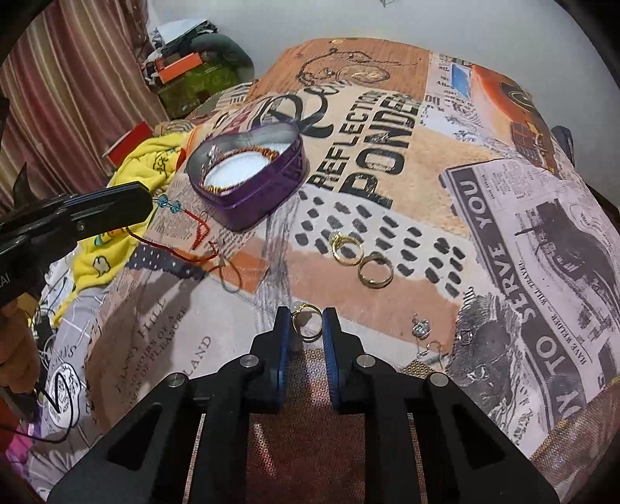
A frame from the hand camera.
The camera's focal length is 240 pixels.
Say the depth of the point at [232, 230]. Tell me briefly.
About 170 millimetres from the camera.
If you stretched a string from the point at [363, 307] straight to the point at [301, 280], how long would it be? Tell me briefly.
About 41 millimetres apart.
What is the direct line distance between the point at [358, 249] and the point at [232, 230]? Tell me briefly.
Around 91 millimetres, point to point.
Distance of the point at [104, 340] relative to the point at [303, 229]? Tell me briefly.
Best guess: 190 millimetres.
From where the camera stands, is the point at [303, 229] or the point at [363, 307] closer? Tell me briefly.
The point at [363, 307] is nearer the lens.
